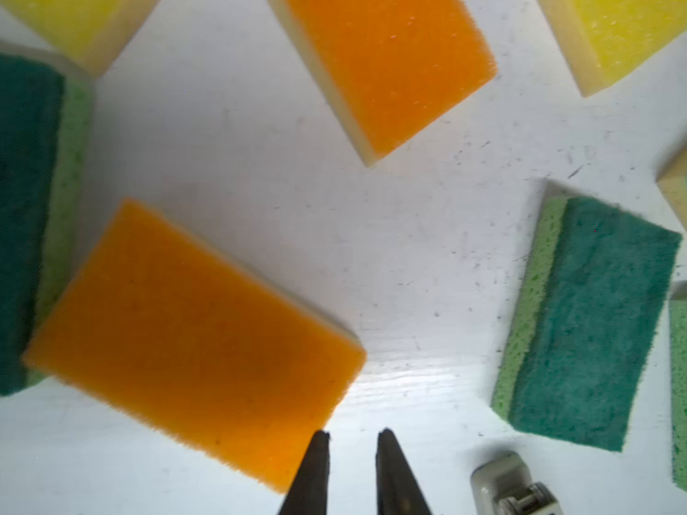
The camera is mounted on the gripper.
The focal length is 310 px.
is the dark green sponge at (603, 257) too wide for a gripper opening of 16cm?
No.
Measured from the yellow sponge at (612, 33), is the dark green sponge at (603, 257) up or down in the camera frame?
Down.
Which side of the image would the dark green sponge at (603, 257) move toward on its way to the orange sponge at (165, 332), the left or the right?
Left.
